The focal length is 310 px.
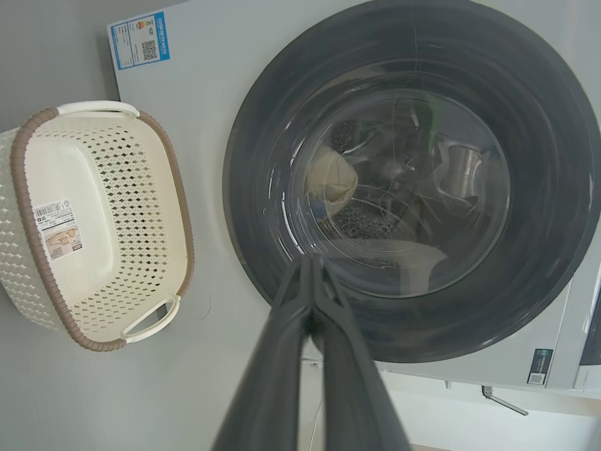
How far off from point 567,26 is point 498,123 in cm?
12.0

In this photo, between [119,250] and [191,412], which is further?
[191,412]

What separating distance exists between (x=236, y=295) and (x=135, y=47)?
0.44m

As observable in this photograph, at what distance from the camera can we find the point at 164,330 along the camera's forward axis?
2.187 feet

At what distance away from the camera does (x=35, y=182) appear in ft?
1.35

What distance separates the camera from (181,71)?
463 millimetres

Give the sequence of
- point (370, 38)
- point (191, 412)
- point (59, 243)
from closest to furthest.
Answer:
1. point (370, 38)
2. point (59, 243)
3. point (191, 412)

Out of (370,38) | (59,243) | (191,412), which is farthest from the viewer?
(191,412)

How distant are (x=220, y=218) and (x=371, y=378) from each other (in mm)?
483

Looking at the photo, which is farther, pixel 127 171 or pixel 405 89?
pixel 127 171

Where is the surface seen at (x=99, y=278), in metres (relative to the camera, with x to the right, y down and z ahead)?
(-0.328, 0.087, 0.505)

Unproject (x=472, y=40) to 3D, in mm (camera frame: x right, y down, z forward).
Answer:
(199, -214, 338)

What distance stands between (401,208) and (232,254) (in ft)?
0.95

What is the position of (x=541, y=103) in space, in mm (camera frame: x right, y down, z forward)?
(278, -141, 336)

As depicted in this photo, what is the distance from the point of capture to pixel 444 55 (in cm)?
35.5

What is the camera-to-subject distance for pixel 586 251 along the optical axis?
0.37m

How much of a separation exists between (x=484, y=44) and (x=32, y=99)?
58.7 centimetres

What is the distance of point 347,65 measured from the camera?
38.5 cm

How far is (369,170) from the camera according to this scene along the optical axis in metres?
0.48

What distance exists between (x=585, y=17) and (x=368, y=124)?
0.27 metres

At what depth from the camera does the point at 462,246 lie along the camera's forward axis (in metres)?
0.43

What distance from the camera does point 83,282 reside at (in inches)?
18.74

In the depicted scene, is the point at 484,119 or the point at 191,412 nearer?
the point at 484,119
